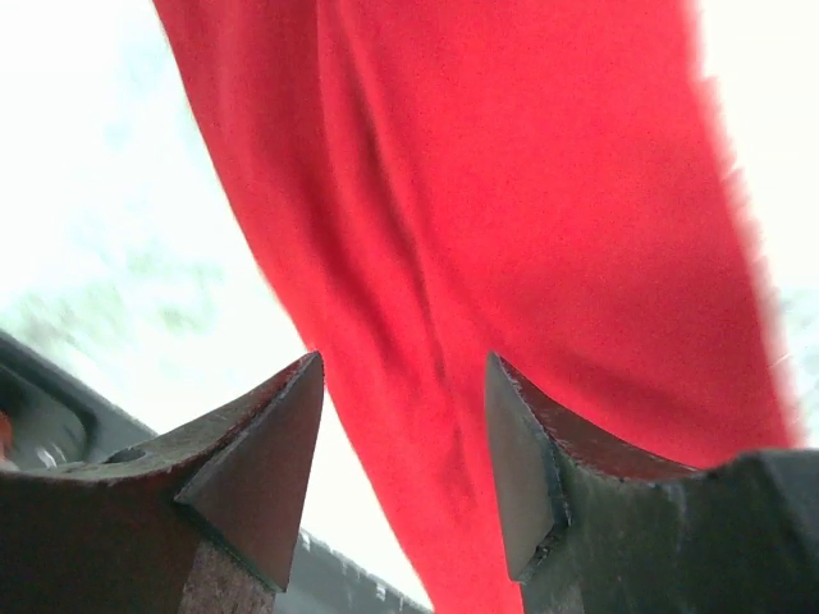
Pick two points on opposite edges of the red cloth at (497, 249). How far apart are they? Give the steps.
Physical size: about 18.8 cm
Edges: (295, 320), (720, 172)
Size in the image = sqrt((720 - 295)^2 + (320 - 172)^2) = 450 px
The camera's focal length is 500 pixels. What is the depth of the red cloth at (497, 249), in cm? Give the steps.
Distance = focal length * physical size / size in the image = 500 * 18.8 / 450 = 20.9 cm
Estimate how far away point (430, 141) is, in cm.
20.6
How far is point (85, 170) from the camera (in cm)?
28.0
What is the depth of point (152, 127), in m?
0.260
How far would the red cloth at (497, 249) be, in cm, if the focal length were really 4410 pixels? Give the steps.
Distance = focal length * physical size / size in the image = 4410 * 18.8 / 450 = 184.2 cm
